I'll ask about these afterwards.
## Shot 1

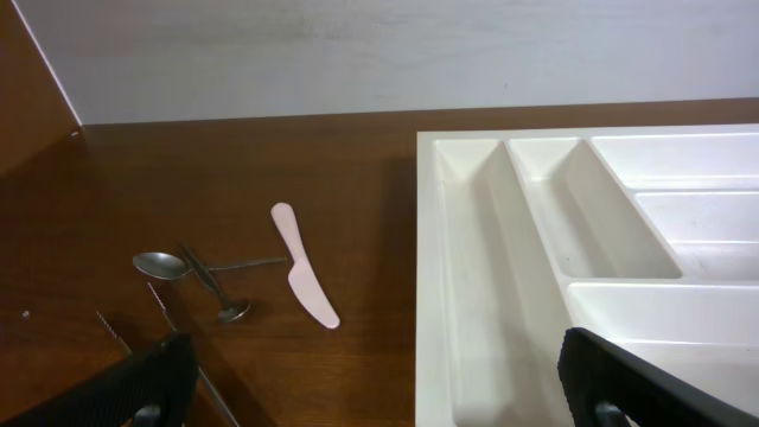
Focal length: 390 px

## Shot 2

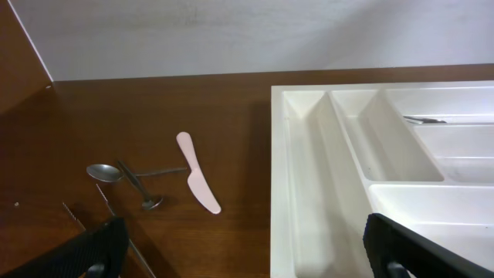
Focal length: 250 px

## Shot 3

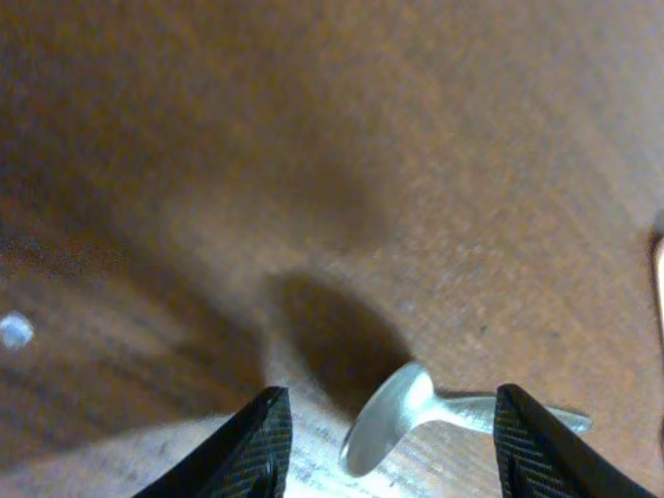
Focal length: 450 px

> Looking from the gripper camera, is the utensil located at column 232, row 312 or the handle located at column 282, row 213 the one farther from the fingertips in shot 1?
handle
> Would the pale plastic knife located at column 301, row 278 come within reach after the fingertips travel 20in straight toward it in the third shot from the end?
yes
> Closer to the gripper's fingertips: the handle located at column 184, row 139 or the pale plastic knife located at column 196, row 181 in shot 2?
pale plastic knife
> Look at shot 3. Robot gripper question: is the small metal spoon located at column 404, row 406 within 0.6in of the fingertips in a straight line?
no
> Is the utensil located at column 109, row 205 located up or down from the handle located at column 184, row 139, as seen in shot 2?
down
